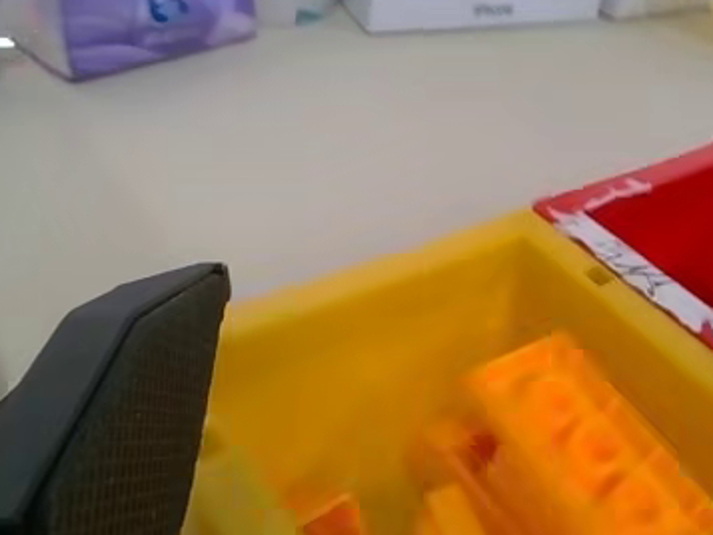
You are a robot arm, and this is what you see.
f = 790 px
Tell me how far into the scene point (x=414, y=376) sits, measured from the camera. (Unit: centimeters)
22.1

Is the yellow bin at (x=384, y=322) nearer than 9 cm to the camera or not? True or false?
False.

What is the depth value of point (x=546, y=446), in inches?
7.8

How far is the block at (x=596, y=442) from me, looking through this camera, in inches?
7.8

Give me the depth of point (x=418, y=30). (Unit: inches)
20.6

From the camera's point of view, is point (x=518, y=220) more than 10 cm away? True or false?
True.

